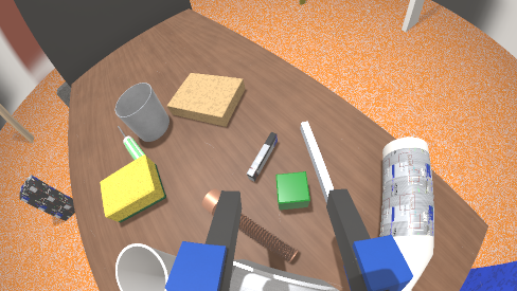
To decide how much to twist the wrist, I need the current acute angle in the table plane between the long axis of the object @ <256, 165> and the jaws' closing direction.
63 deg

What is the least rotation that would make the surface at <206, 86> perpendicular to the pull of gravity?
0 deg

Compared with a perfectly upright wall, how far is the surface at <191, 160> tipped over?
90 deg

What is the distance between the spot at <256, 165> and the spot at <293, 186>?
0.060m

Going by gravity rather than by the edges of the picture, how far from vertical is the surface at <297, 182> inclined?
90 deg

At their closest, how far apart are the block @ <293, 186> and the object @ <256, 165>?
0.029m

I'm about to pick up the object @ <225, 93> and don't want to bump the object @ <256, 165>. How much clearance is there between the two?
0.078m

